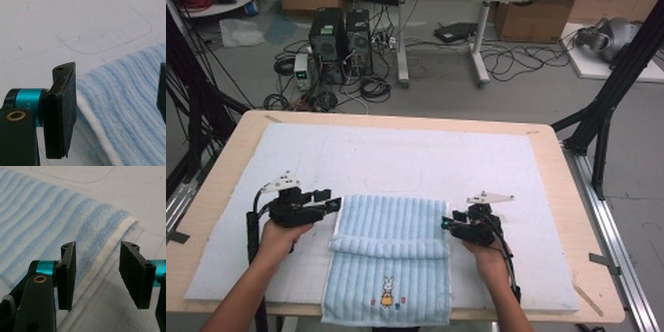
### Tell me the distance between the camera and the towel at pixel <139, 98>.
The depth is 18.9 cm.

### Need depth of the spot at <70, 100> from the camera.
I'd say 8.9 cm.

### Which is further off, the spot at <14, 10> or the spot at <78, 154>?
The spot at <14, 10> is more distant.

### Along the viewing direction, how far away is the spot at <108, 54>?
About 22.3 cm from the camera.

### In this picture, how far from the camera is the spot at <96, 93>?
About 17.3 cm from the camera.

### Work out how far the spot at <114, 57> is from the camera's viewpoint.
The depth is 22.3 cm.

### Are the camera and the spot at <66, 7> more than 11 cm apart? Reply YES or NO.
YES

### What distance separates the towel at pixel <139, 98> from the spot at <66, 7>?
I get 15.2 cm.

